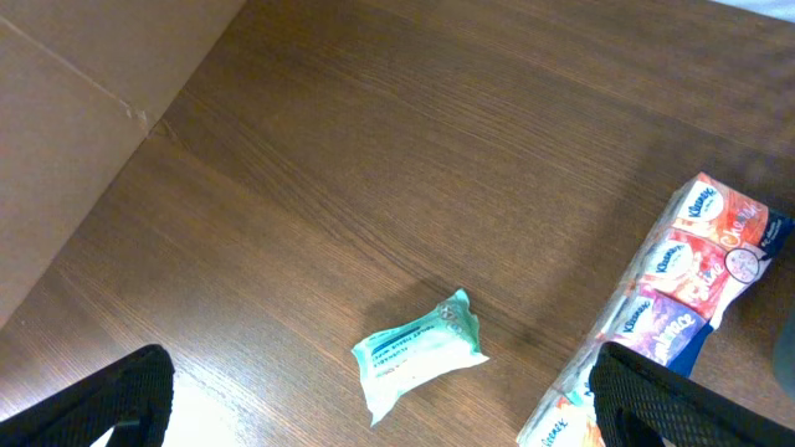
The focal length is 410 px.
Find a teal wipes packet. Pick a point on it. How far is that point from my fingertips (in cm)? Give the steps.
Where the fingertips would meet: pixel (394, 367), depth ≈ 9.5 cm
Teal wipes packet: pixel (406, 354), depth ≈ 34.4 cm
Forward = object depth - fingertip depth = 34.4 - 9.5 = 24.9 cm
Right of the fingertips ≈ 0.8 cm
Down from the fingertips ≈ 7.7 cm
Total distance = √(forward² + right² + down²) = √(24.9² + 0.8² + 7.7²) = 26.1 cm
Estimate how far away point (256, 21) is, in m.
0.542
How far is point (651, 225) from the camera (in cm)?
37.5
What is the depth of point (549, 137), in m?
0.418
